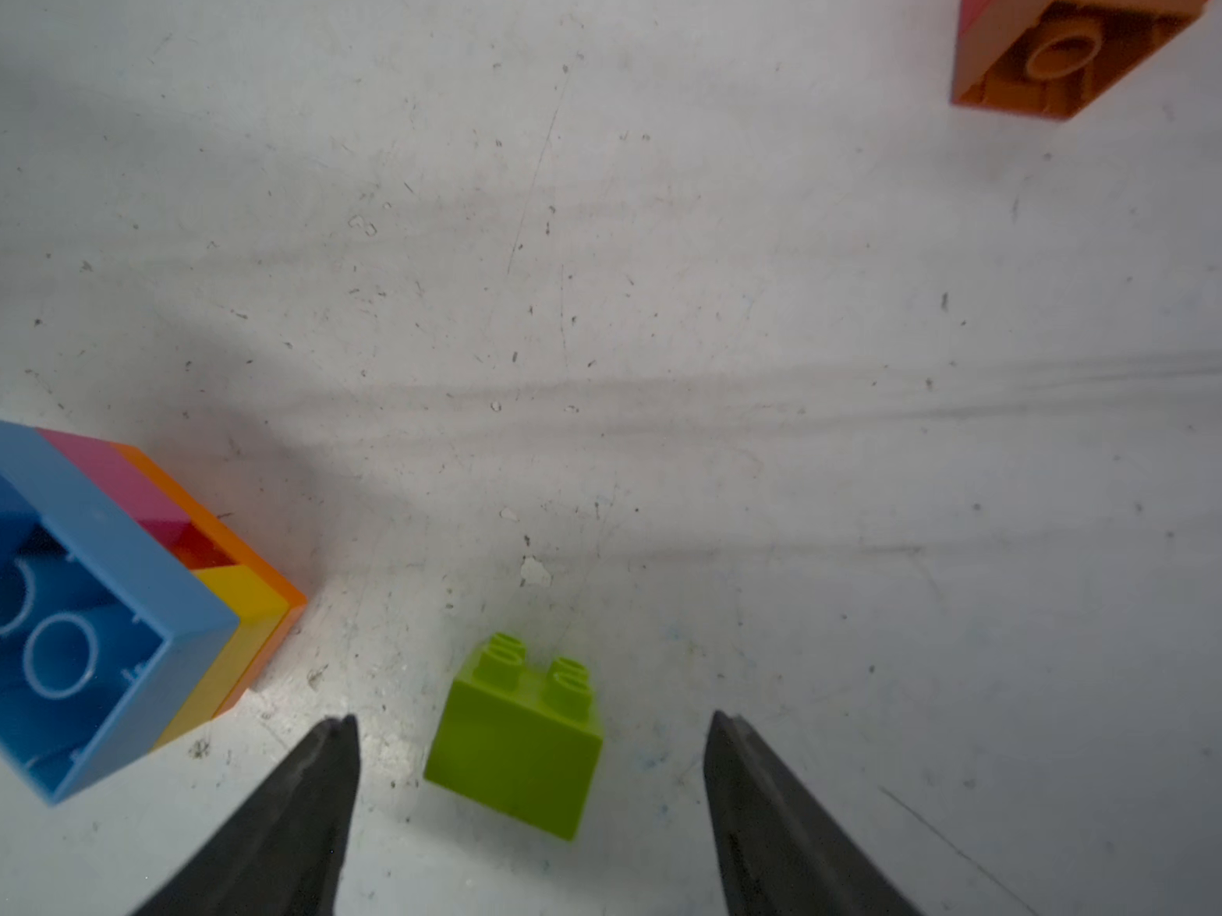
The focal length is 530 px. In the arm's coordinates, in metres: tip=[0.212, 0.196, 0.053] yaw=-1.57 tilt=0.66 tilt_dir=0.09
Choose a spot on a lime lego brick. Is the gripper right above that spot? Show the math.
Lime lego brick: at (518, 738)
Where the gripper would land: (538, 732)
Offset right in the image ~ -0.004 m
Offset up in the image ~ -0.001 m
Image right, in the arm's axes = (cos(yaw), sin(yaw)) = (cos(-1.57), sin(-1.57)) = (0.001, -1.000)
Image up, in the arm's axes = (-sin(yaw), cos(yaw)) = (1.000, 0.001)
Move = offset right * image right + offset up * image up = -0.004 * (0.001, -1.000) + (-0.001) * (1.000, 0.001) = (-0.001, 0.004) m
New position = tip + move = (0.212, 0.196) + (-0.001, 0.004) = (0.211, 0.200) m
Distance to move = sqrt((-0.001)**2 + 0.004**2) = 0.004 m
Lined up (within 0.02 m)? 0.004 < 0.02, so yes
